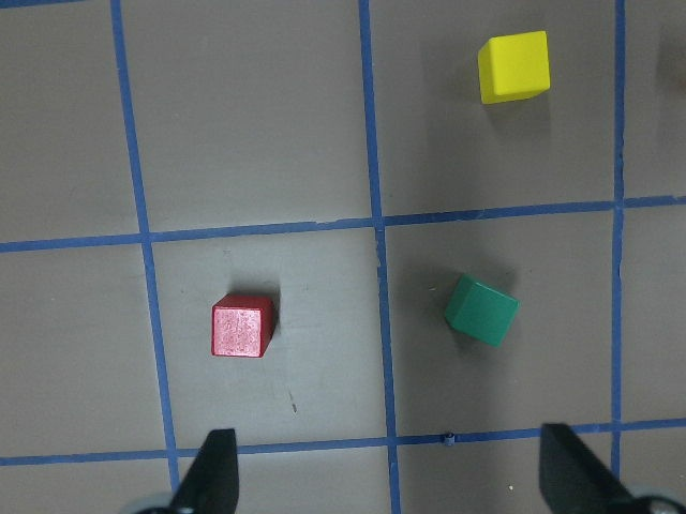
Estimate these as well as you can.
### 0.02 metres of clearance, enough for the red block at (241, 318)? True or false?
false

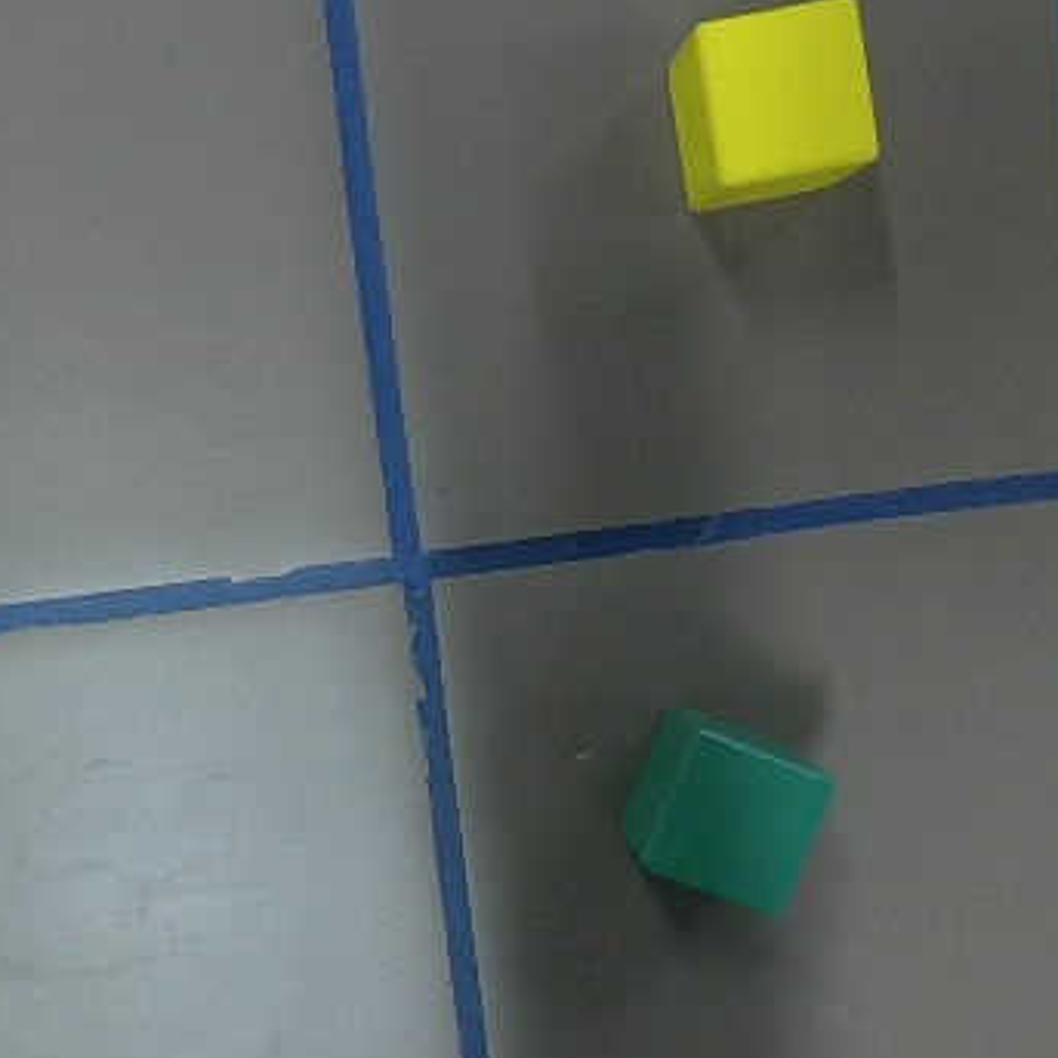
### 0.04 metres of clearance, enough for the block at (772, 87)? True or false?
false

